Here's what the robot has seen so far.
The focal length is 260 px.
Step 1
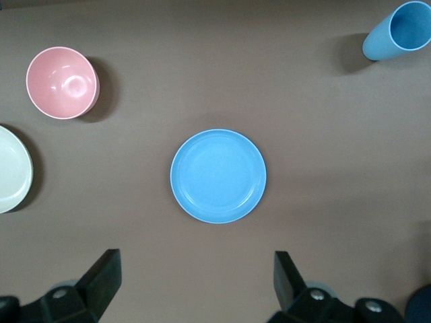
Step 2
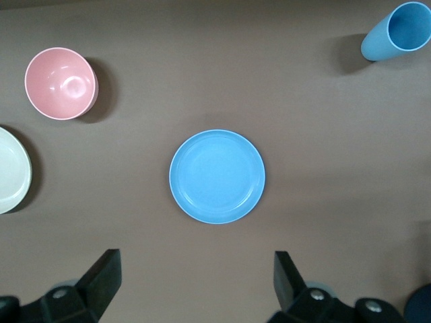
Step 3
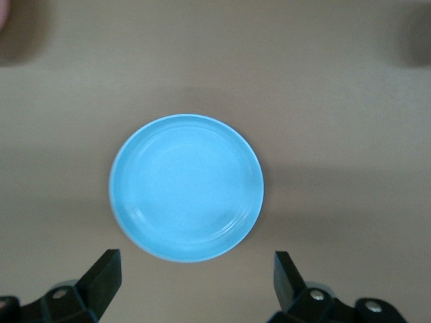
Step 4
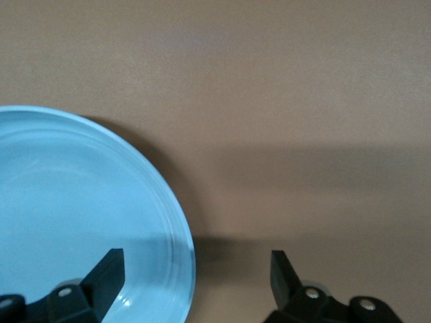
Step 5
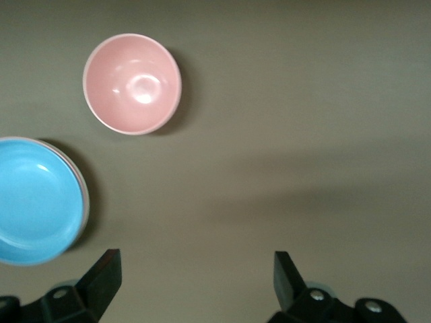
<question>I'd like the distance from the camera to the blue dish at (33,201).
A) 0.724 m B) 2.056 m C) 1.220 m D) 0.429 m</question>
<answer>D</answer>
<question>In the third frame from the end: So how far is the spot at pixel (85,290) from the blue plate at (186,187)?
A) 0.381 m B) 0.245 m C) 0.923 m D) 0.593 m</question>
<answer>B</answer>
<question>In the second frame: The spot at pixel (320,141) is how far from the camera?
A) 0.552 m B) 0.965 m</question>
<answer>A</answer>
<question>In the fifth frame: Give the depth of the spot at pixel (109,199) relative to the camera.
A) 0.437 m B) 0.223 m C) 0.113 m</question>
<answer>A</answer>
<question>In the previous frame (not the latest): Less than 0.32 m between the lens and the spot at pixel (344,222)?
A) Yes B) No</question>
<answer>A</answer>
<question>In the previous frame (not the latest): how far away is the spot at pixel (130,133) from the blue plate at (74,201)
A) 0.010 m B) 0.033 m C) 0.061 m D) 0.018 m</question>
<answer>C</answer>
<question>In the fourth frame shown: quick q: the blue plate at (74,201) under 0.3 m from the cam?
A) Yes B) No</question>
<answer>A</answer>
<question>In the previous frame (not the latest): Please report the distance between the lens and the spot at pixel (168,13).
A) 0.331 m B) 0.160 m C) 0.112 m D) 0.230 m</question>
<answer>B</answer>
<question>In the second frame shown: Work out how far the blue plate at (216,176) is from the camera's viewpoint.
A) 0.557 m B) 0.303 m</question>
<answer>A</answer>
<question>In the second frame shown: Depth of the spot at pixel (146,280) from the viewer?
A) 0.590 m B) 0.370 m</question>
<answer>A</answer>
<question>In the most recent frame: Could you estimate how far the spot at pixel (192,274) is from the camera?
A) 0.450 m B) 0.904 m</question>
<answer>A</answer>
